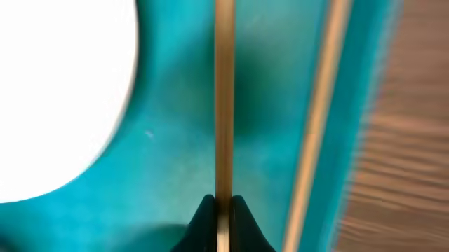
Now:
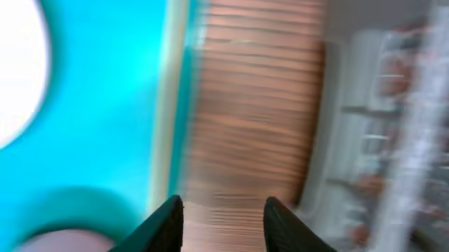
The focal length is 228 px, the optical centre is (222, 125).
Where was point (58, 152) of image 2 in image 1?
[151, 178]
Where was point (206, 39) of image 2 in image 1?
out of view
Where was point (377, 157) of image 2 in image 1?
out of view
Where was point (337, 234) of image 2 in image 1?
out of view
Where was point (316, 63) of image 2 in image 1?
out of view
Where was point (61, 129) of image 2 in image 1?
[156, 144]
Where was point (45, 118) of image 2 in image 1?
[133, 129]
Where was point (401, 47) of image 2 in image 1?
out of view
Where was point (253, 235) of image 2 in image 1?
out of view
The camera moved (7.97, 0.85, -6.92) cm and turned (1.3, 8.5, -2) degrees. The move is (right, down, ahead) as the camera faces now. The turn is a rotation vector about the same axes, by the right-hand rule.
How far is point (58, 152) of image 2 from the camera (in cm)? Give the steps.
In image 1: (151, 178)
Lens distortion: small
Corrected for the turn = (151, 178) rotated by (-1.3, -8.5, 2) degrees = (109, 184)
Parallax in x = 109 - 58 = 51 px
Pixels from centre = 109 - 222 = -113 px
Depth = (focal length * move right - pixels from centre * move ahead) / parallax = (228 * 7.97 - (-113) * (-6.92)) / 51 = (1817.16 - 781.96) / 51 = 1035.2 / 51 = 20.3 cm
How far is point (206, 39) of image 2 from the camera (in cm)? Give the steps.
In image 1: out of view, so can't triangulate
Depth by eye: about 18.6 cm
